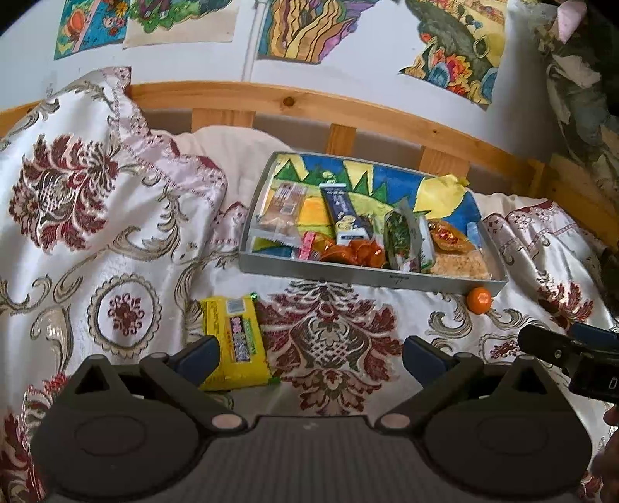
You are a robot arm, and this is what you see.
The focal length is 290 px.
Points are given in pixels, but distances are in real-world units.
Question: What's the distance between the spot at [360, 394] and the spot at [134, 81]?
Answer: 693 millimeters

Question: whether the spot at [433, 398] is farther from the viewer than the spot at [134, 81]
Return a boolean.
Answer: false

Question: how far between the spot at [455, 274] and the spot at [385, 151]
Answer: 299 millimeters

